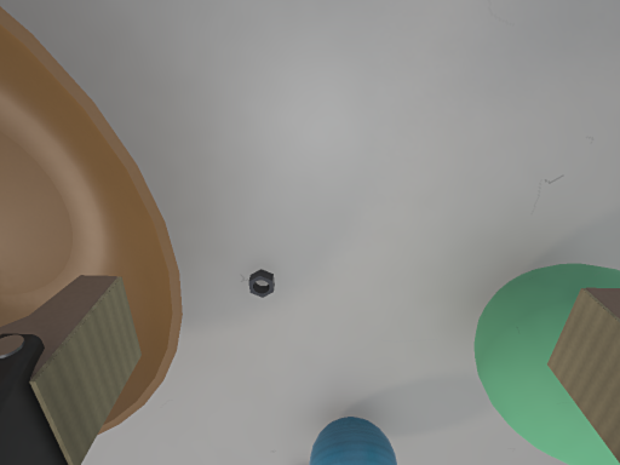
### Quick one: depth of the spot at <434, 329>?
Approx. 16.4 cm.

### Which has more distance from the camera: the ball at pixel <524, 354> or the spot at <118, 246>?
The spot at <118, 246>.

### Is the gap between the camera and the nut at pixel <258, 288> smaller than 31 cm? Answer yes or no.
Yes.

### Report the depth value at the spot at <492, 339>.
Approx. 12.3 cm.

### At what distance from the camera does the spot at <316, 142> appear?
Approx. 12.3 cm.

### Tell me the distance from the camera to the spot at <612, 89>.
Approx. 11.5 cm.

